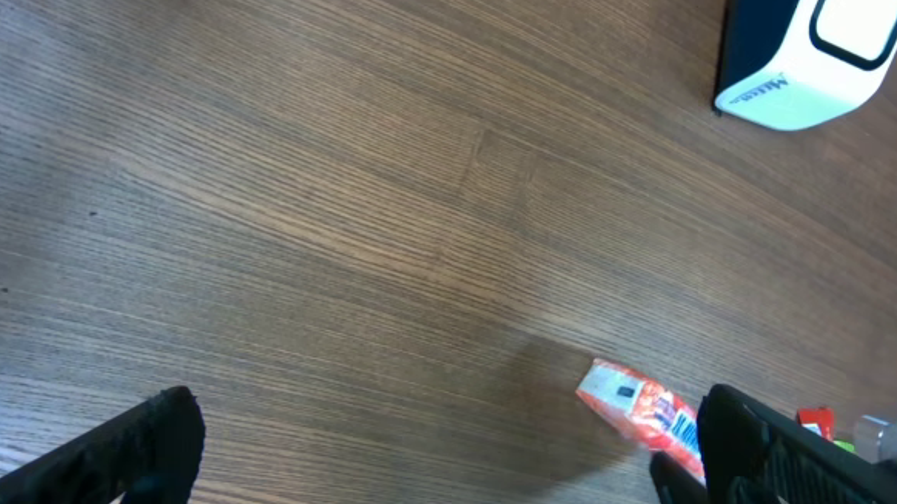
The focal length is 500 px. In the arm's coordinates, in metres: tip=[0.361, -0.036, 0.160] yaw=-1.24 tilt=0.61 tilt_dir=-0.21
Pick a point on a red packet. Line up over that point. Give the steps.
Red packet: at (611, 396)
Where the gripper would land: (337, 319)
Gap right in the picture ≈ 0.149 m
Gap up in the picture ≈ -0.045 m
Picture right, in the arm's axes = (cos(yaw), sin(yaw)) = (cos(-1.24), sin(-1.24)) = (0.325, -0.946)
Picture up, in the arm's axes = (-sin(yaw), cos(yaw)) = (0.946, 0.325)
Move = gap right × picture right + gap up × picture up = 0.149 × (0.325, -0.946) + (-0.045) × (0.946, 0.325) = (0.006, -0.156) m
Target = tip + move = (0.361, -0.036) + (0.006, -0.156) = (0.367, -0.192) m
Distance to move = √(0.006² + (-0.156)²) = 0.156 m
Already lined up (within 0.02 m)? 0.156 ≥ 0.02, so no
